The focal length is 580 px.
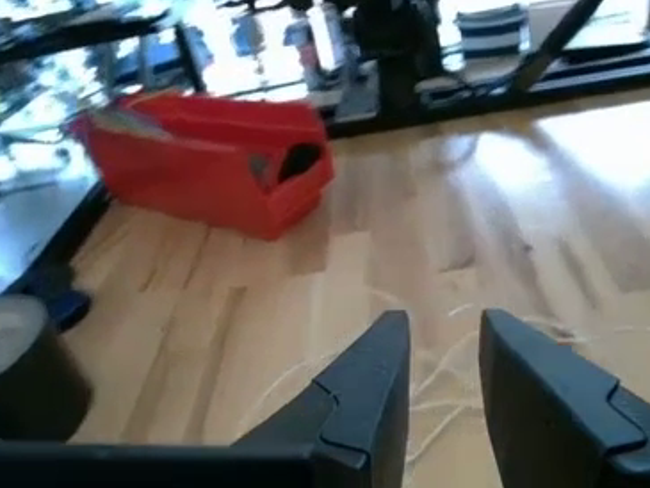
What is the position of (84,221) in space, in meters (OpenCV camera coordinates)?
(-0.276, -0.026, 0.692)

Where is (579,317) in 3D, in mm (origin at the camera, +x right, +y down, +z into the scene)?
(180, 52, 391)

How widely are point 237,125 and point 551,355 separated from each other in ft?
1.93

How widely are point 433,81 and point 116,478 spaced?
759mm

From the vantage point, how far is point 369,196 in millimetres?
603

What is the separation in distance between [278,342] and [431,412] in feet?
0.46

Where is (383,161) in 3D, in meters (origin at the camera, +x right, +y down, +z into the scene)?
(0.070, -0.096, 0.667)

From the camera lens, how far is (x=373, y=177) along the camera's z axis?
0.64 meters

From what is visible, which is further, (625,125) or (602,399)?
(625,125)

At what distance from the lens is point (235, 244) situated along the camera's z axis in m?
0.58

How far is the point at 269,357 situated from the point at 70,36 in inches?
79.04

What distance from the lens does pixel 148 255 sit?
608 millimetres

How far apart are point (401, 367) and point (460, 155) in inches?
22.89

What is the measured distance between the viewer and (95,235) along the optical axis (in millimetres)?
676

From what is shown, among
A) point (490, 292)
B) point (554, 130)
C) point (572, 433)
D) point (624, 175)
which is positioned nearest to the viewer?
point (572, 433)

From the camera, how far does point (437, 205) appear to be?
0.56 metres

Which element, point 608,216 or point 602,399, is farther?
point 608,216

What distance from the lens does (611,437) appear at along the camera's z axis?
0.06 metres

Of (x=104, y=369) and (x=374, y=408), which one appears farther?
(x=104, y=369)

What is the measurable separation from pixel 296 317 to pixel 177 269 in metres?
0.16

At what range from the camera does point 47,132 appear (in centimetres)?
336.7

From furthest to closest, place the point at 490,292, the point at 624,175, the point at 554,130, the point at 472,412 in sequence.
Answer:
the point at 554,130 → the point at 624,175 → the point at 490,292 → the point at 472,412

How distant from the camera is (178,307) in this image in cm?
51.9
